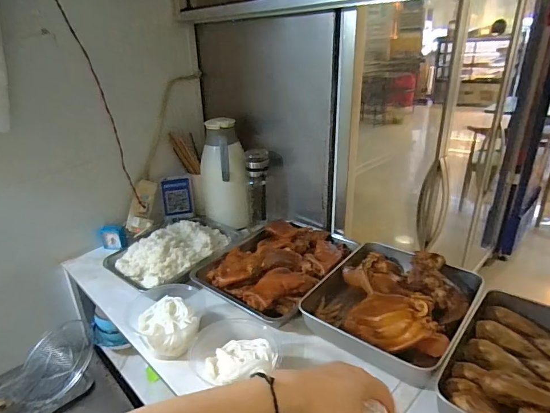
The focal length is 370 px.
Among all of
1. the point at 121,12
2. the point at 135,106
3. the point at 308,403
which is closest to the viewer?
the point at 308,403

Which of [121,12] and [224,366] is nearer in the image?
[224,366]

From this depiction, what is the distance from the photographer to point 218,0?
3.108ft

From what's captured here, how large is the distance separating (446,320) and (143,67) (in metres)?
0.875

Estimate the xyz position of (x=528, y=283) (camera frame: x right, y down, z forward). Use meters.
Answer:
(1.450, 0.446, 2.306)

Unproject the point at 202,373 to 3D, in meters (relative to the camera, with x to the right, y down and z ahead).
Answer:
(-0.111, 0.252, 0.560)

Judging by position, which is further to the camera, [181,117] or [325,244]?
[181,117]

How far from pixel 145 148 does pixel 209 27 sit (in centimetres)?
37.3

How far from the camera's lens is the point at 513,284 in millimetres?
2319

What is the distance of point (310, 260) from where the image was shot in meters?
0.795

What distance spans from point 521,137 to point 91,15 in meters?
2.074

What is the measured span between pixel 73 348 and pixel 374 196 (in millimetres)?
1009

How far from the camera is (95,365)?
35.92 inches

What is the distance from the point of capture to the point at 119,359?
0.935 meters

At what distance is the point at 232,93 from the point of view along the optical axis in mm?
1076

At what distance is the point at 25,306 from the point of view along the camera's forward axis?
98.5cm

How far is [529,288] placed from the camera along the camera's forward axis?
2.305 meters

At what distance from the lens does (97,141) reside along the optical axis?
99.9cm

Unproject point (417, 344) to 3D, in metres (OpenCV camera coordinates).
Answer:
(0.230, 0.225, 0.636)

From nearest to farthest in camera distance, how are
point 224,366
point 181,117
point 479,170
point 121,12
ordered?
point 224,366
point 121,12
point 181,117
point 479,170

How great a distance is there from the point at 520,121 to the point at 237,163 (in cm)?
169.0

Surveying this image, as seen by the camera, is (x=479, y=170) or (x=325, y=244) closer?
(x=325, y=244)

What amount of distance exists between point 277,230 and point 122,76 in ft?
1.747
